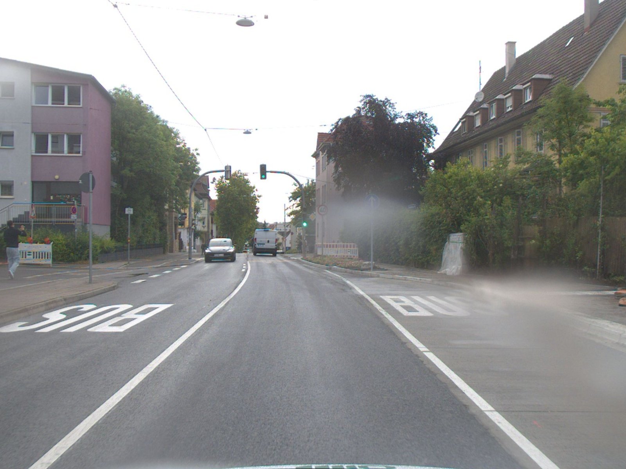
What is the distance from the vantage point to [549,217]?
19286 millimetres

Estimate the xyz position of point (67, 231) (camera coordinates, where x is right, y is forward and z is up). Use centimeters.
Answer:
(-1341, 3454, 12)

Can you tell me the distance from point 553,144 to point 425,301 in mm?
14009

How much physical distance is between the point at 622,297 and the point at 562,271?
18.7 ft

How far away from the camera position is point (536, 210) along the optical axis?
20677 mm

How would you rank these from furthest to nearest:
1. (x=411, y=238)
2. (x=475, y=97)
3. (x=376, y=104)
(x=475, y=97), (x=376, y=104), (x=411, y=238)

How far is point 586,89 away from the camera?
29845 millimetres

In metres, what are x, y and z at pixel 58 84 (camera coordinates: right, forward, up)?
(-14.55, 36.08, 8.18)

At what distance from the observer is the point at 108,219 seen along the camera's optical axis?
41504 mm

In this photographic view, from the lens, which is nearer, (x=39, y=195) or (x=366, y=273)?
(x=366, y=273)

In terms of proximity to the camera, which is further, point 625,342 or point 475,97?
point 475,97

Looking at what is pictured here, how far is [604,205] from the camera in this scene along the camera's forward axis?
17.7 m

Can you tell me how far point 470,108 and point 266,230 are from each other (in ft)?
64.0

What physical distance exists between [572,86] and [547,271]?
45.6 ft

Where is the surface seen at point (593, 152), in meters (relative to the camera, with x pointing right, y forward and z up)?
(7.96, 17.92, 2.22)

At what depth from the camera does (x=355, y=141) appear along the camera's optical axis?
4531 centimetres

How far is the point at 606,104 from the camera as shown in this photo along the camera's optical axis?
80.2 feet

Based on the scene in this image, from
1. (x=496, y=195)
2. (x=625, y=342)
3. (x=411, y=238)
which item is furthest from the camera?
(x=411, y=238)

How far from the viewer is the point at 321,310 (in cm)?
1300

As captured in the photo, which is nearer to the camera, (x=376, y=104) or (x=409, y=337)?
(x=409, y=337)

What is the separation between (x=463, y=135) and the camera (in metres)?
44.9

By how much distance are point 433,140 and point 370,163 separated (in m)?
5.60

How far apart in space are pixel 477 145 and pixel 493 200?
17.9 m
